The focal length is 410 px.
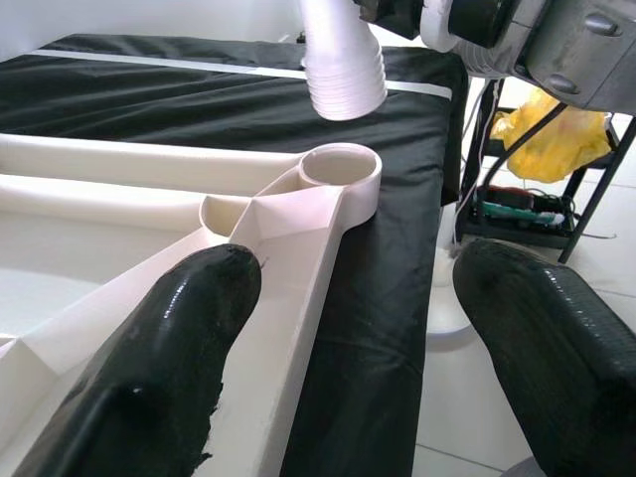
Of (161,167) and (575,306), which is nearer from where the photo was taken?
(575,306)

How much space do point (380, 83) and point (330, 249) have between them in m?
0.10

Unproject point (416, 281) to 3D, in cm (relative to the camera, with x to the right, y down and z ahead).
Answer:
(5.7, 2.6, 25.0)

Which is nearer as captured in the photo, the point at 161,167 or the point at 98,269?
the point at 98,269

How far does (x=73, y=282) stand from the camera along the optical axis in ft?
0.74

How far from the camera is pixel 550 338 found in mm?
66

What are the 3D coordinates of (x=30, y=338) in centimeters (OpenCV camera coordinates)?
(-14.6, 4.9, 19.9)

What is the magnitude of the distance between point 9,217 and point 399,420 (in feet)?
0.96

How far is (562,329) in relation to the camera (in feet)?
0.21

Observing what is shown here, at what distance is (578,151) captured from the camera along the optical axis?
924 millimetres

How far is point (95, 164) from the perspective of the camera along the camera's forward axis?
1.124ft

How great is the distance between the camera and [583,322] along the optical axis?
6.3 cm

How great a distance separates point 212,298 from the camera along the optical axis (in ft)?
0.25

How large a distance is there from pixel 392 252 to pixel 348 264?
0.03 metres

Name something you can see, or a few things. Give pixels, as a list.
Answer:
- empty corner socket [340,169]

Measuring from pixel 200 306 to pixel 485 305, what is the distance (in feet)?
0.19

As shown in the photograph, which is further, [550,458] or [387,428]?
[387,428]

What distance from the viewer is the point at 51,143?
0.35 metres
